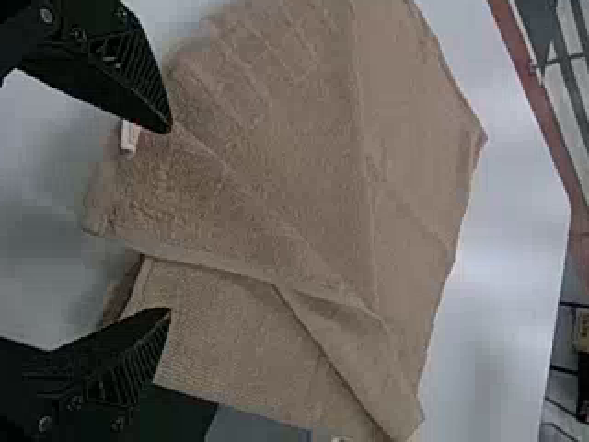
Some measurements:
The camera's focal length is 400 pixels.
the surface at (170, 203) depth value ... 26.5 centimeters
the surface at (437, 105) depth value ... 46.3 centimeters
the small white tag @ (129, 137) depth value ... 24.8 centimeters
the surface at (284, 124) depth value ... 31.8 centimeters
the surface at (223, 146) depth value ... 28.6 centimeters
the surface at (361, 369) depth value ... 36.5 centimeters
